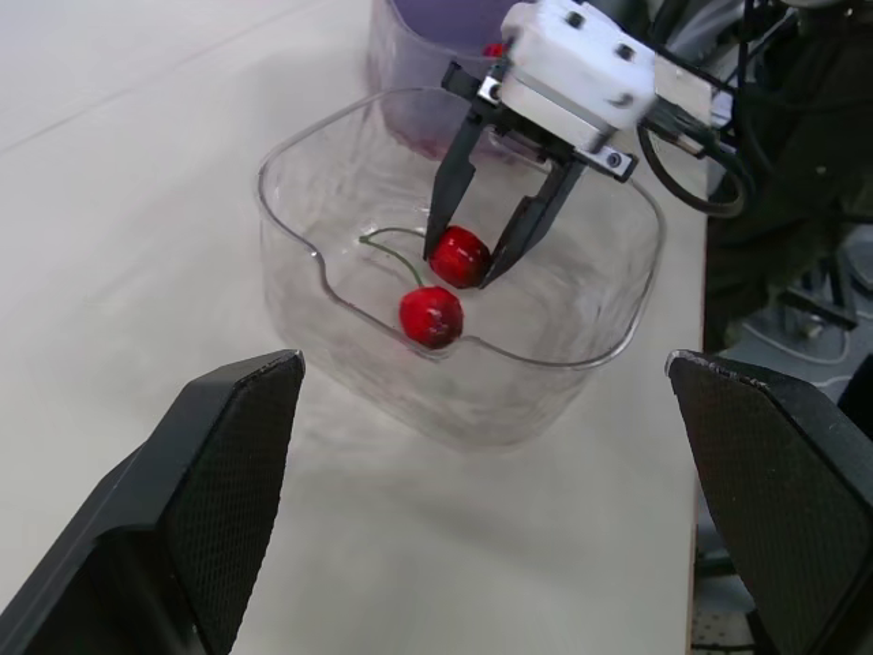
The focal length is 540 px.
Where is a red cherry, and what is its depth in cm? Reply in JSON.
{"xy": [431, 314], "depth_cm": 25.2}
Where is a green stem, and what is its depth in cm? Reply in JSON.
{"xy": [364, 239], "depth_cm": 30.6}
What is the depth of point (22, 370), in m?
0.209
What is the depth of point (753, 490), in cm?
7.6
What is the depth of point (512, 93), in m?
0.178
